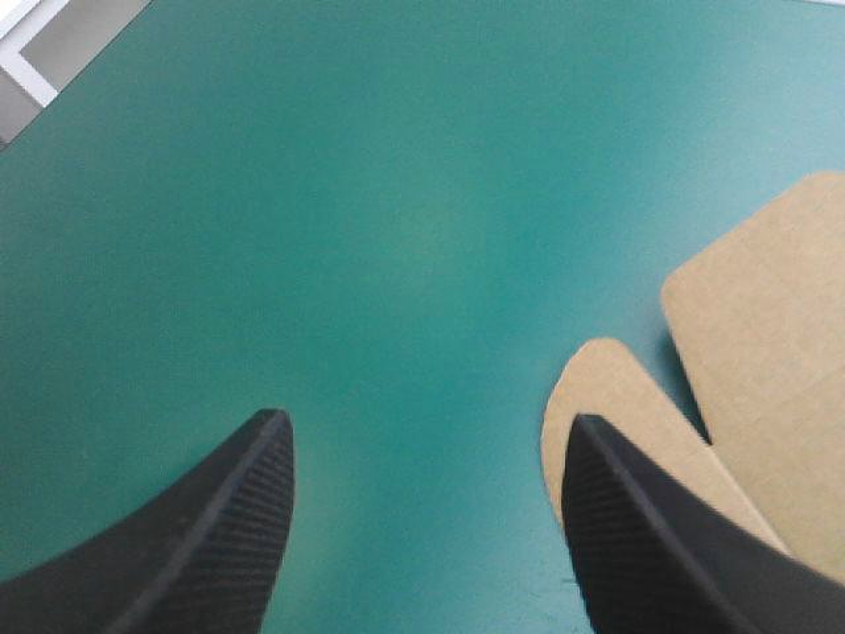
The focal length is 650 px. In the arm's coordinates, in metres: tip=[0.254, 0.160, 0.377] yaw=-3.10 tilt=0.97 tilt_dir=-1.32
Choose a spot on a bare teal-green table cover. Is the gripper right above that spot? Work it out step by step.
Bare teal-green table cover: pixel (359, 217)
Spot straight below the gripper: (557, 619)
Gap right in the image ~ -0.121 m
Gap up in the image ~ 0.270 m
Image right, in the arm's axes = (cos(yaw), sin(yaw)) = (cos(-3.10), sin(-3.10)) = (-0.999, -0.042)
Image up, in the arm's axes = (-sin(yaw), cos(yaw)) = (0.042, -0.999)
Move = gap right * image right + gap up * image up = -0.121 * (-0.999, -0.042) + 0.270 * (0.042, -0.999) = (0.132, -0.265) m
New position = tip + move = (0.254, 0.160) + (0.132, -0.265) = (0.386, -0.105) m
Length of the move = sqrt(0.132**2 + (-0.265)**2) = 0.296 m
Lined up (within 0.02 m)? 0.296 >= 0.02, so no
